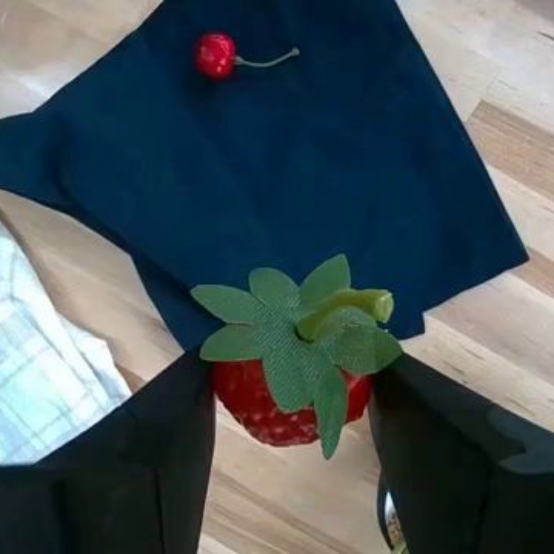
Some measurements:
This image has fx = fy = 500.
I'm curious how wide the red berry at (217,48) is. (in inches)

0.8 in.

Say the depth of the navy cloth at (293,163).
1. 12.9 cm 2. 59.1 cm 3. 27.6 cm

3

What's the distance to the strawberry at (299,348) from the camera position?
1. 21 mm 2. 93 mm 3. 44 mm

2

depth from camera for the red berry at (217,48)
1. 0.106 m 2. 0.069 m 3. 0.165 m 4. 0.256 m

4

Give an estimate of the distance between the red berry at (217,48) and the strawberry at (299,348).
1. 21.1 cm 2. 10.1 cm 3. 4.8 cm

1

